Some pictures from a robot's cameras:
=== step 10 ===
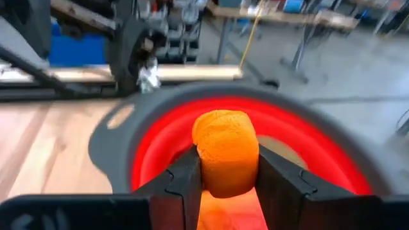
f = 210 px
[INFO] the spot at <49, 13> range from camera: 0.5ft
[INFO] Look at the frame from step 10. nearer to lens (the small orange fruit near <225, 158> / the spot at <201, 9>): the small orange fruit near <225, 158>
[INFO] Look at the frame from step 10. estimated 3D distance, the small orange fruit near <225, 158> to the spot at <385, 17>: 22.3ft
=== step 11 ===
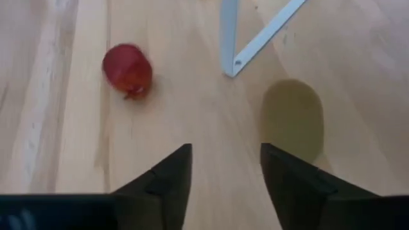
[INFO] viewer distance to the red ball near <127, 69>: 0.6ft
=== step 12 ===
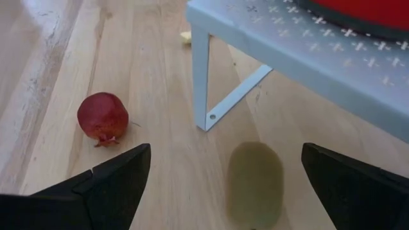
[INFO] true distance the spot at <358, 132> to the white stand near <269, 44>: 0.7ft
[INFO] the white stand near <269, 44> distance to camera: 0.3ft
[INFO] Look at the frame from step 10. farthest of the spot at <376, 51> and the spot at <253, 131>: the spot at <376, 51>
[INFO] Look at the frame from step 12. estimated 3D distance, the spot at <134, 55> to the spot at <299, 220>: 0.9ft
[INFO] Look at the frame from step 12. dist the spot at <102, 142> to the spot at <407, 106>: 0.7ft
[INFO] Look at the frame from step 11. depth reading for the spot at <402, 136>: 0.6ft
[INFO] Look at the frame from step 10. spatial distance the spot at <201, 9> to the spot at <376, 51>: 14.8ft
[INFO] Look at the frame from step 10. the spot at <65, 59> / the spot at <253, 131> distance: 7.4ft
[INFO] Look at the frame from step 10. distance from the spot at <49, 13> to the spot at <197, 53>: 7.1ft
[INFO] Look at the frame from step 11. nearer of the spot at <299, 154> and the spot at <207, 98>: the spot at <299, 154>
